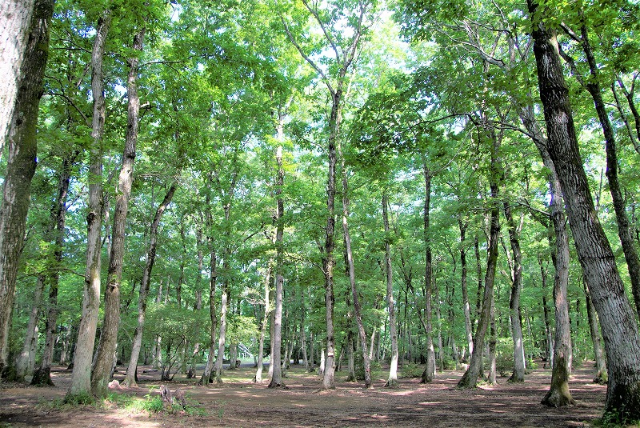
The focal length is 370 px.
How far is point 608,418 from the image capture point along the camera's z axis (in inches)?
223

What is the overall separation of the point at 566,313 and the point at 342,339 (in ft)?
59.5

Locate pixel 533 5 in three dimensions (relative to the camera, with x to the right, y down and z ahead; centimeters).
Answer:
(394, -386, 676)

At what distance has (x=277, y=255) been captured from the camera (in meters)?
17.5

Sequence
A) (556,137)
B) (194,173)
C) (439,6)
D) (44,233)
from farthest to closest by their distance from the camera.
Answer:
(194,173), (44,233), (439,6), (556,137)

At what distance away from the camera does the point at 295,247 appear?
19.2m

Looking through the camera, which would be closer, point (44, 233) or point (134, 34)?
point (134, 34)

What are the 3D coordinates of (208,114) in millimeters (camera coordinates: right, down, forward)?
(-4624, -4110, 15172)

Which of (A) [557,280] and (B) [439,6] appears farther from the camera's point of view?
(A) [557,280]

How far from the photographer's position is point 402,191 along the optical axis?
79.0ft

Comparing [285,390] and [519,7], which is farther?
[285,390]

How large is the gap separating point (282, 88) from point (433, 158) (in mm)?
4615

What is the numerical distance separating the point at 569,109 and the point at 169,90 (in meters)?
10.3

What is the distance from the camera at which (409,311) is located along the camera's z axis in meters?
41.8

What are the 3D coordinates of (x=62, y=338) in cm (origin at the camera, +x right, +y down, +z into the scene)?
(-2735, 1314, 3881)

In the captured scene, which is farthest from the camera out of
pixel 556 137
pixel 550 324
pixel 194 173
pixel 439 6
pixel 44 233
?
pixel 550 324

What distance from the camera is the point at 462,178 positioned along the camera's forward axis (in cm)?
2086

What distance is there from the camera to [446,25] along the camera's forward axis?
1119 cm

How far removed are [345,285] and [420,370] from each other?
10.00 m

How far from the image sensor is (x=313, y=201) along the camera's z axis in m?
17.3

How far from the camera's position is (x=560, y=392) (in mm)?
9461

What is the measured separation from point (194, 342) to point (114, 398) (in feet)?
39.5

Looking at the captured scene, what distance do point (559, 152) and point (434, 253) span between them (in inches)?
1072
